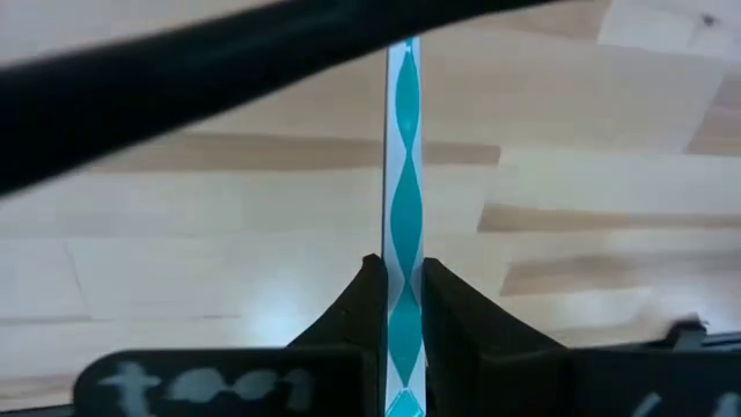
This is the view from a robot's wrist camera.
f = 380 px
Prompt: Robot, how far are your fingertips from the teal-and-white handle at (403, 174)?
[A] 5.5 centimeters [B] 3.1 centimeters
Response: [B]

